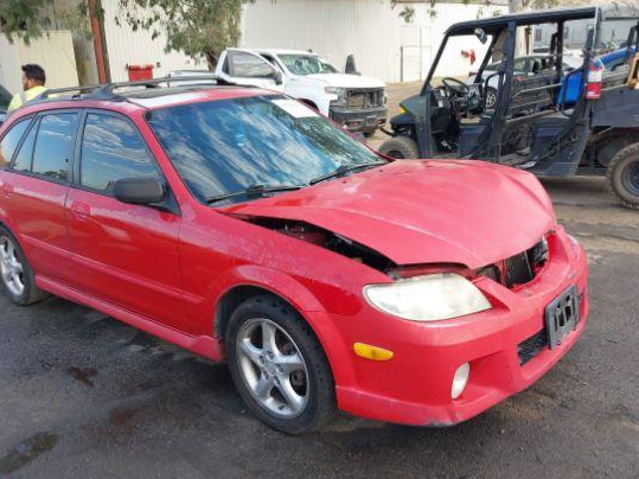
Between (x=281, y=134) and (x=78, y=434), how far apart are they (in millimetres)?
2079

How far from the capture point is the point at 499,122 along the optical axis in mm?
6944

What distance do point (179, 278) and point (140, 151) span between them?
0.80m

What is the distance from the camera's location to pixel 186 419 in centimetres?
325

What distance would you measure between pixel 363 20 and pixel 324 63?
12217 mm

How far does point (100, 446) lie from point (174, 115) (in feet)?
6.21

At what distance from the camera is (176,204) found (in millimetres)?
3256

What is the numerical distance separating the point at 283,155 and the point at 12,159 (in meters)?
2.34

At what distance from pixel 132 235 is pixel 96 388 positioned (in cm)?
97

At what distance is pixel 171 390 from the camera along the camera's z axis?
11.7 ft

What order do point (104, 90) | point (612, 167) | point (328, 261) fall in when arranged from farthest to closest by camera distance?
point (612, 167), point (104, 90), point (328, 261)

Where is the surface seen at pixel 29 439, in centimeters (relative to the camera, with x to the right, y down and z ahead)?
(-151, 104, 314)

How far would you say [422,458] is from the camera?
9.34ft

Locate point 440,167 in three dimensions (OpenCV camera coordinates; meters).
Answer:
(0.75, -0.44, 3.82)

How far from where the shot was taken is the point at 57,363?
3.98m

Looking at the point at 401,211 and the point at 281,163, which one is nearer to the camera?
the point at 401,211

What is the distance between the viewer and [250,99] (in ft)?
13.3

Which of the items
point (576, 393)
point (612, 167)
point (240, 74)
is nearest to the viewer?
point (576, 393)

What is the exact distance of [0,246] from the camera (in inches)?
197

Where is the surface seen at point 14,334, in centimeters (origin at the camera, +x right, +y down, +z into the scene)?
(-226, 71, 446)

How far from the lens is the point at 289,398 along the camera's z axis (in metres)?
3.00

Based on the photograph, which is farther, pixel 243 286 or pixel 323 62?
pixel 323 62

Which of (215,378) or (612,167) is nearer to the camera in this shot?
(215,378)
